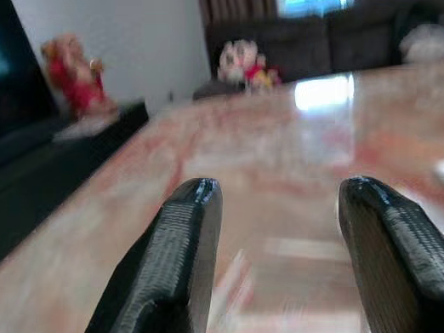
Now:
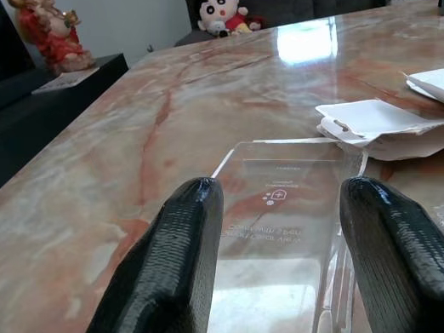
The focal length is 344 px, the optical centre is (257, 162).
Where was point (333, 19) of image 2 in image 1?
[351, 78]
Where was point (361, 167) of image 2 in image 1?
hidden
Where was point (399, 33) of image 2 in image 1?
[420, 102]
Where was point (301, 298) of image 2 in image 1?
out of view
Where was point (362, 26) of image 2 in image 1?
[381, 91]
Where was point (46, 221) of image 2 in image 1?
[32, 324]
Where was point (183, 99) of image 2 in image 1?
[194, 169]
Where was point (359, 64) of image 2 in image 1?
[379, 138]
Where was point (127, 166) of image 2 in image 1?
hidden
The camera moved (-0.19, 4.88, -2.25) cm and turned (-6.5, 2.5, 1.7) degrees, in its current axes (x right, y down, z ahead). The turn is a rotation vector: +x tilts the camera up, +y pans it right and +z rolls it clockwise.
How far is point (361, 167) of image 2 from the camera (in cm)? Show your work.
Match in image 1: hidden, so can't triangulate
Depth ≈ 23.6 cm
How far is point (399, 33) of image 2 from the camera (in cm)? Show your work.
Match in image 1: (420, 102)
Lens distortion: small
With the camera's turn undone = (420, 102) rotated by (6.5, -2.5, -1.7) degrees = (404, 58)
Disparity in y = 58 - 33 = 25 px
Pixels from centre = 58 - 162 = -104 px
Depth = (focal length * move down - pixels from centre * move ahead) / disparity = (344 * 4.88 - (-104) * (-2.25)) / 25 = (1678.72 - 234) / 25 = 1444.72 / 25 = 57.8 cm
